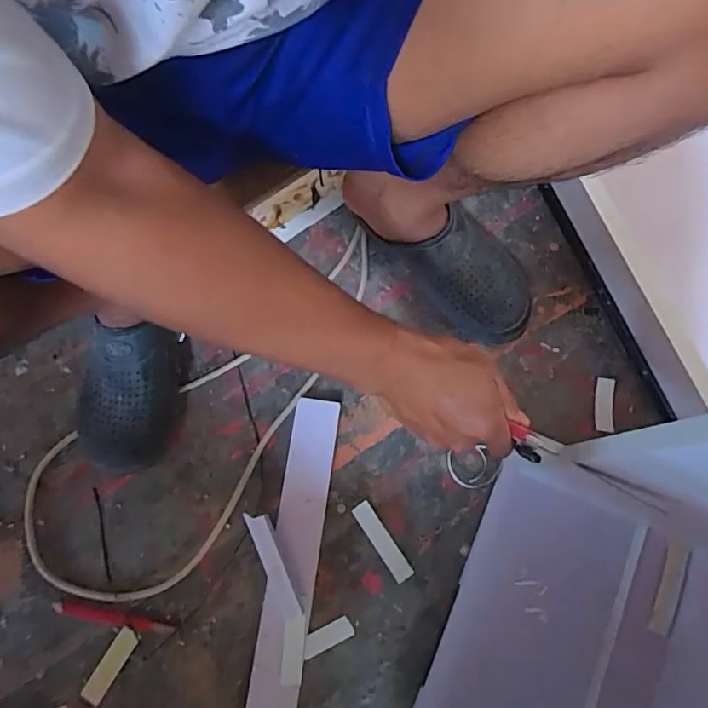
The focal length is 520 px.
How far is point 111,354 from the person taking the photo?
532mm

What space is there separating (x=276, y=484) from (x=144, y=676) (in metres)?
0.223

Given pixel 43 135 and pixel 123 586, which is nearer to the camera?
pixel 43 135

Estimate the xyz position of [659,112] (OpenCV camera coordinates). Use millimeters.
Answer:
(168, -133, 283)

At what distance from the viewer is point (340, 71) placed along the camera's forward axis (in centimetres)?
34.8

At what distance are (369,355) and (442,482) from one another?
25.7cm

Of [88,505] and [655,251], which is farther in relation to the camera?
[655,251]

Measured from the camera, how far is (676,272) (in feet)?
2.185

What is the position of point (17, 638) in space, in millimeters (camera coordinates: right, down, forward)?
(-338, 286, 533)

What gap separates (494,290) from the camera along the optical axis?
0.578 m

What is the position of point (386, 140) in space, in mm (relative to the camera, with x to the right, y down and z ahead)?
(24, -155, 375)

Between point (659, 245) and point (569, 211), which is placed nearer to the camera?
point (569, 211)

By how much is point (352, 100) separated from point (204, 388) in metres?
0.360

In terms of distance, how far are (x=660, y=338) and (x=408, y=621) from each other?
0.385 metres

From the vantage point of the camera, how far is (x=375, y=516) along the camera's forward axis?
0.558 meters

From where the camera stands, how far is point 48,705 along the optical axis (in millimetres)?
519

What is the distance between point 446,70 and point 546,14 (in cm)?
7.0

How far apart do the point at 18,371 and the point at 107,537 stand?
216 millimetres

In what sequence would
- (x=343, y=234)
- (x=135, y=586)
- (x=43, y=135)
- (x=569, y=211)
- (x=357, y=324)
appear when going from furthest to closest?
1. (x=343, y=234)
2. (x=569, y=211)
3. (x=135, y=586)
4. (x=357, y=324)
5. (x=43, y=135)

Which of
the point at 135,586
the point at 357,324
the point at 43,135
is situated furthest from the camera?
the point at 135,586

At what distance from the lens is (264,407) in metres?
0.591

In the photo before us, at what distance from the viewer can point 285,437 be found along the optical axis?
573mm

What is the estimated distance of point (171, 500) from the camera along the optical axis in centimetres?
56.2
